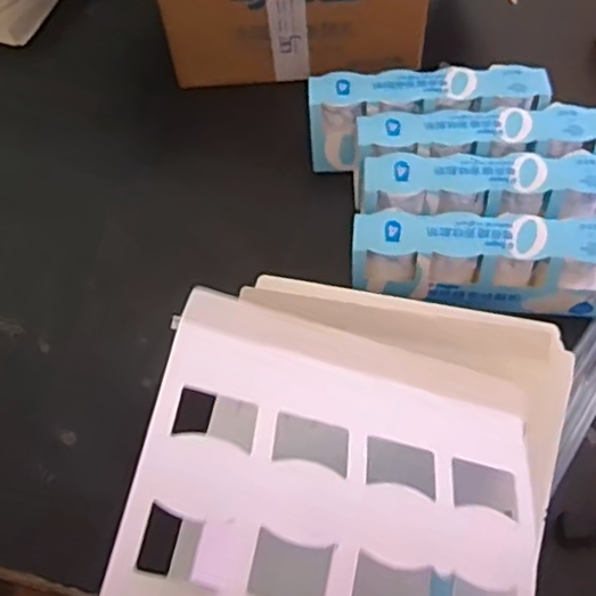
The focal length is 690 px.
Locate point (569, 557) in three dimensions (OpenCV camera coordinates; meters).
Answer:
(0.245, 0.234, 0.596)

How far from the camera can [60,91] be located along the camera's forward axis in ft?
3.104

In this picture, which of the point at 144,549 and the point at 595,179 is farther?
the point at 595,179

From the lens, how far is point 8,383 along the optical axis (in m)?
0.737

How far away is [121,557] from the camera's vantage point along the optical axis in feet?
1.235

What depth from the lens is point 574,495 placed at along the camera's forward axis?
2.054ft

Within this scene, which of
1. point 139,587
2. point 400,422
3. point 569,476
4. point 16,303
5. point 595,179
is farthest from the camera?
point 16,303

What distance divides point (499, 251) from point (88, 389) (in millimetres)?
441

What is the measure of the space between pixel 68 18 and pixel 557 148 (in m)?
0.710

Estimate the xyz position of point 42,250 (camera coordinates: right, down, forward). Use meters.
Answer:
(-0.293, -0.053, 0.828)

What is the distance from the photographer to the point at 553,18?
3.261 feet

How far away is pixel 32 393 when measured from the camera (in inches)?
28.76

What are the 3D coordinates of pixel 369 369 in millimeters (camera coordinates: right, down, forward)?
(54, 54, 512)

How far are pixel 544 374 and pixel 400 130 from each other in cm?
32.8

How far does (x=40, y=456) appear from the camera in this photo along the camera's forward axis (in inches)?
27.37

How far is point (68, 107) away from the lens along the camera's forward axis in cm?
92.6

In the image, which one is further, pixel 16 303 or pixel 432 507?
pixel 16 303

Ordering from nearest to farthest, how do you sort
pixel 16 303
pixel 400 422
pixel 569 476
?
pixel 400 422, pixel 569 476, pixel 16 303

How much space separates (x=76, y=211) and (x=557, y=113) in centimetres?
56.4

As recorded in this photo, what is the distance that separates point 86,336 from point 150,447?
0.379 metres

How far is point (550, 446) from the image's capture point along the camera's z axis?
1.754 ft

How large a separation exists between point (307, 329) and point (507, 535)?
20.4cm
